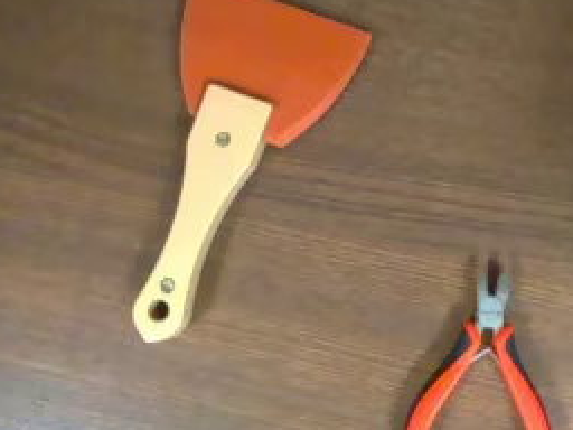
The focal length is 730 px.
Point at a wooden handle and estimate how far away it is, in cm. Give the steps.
Location: (229, 124)
Edge pixels: (161, 338), (242, 94)
Size in the image = √((242 - 161)² + (338 - 94)²) = 257 px
Actual size ≈ 12.5 cm
Distance = focal length × actual size / size in the image = 730 × 12.5 / 257 = 35.5 cm
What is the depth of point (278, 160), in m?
0.370
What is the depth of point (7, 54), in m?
0.388
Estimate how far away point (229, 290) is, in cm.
36.6
